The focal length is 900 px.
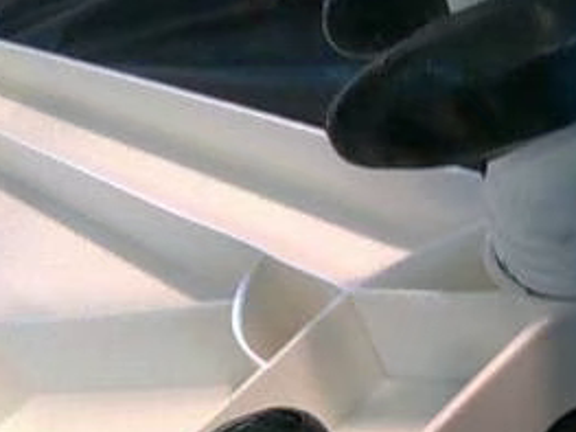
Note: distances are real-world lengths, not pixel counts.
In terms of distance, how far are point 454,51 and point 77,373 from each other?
5.80 inches

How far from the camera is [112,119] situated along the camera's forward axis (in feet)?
1.21

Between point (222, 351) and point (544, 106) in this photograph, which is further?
point (222, 351)

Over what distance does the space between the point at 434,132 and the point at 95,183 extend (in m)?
0.18

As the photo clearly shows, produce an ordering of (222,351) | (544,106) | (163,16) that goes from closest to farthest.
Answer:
1. (544,106)
2. (222,351)
3. (163,16)

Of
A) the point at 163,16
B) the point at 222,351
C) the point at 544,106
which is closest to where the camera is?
the point at 544,106

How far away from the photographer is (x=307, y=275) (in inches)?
8.35

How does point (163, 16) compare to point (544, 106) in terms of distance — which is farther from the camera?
point (163, 16)

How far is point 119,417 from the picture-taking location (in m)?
0.23

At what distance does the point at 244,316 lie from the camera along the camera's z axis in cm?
21.6

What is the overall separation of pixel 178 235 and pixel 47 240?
0.267ft

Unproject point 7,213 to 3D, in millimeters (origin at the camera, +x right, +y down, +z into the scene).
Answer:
(-105, 0, 358)

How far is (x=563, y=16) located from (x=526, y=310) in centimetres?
6.3

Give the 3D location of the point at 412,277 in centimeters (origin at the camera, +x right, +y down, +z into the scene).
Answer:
(2.9, 1.4, 20.7)

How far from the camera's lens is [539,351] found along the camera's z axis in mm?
175

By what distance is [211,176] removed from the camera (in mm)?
316

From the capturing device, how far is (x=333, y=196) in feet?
0.86

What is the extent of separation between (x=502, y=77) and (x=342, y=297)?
2.80 inches

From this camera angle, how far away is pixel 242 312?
21.6 centimetres

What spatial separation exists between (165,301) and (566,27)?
0.526 ft

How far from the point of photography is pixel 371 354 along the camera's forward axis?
0.674 ft

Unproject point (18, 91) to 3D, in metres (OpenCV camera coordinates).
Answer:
(-0.122, -0.055, 0.440)
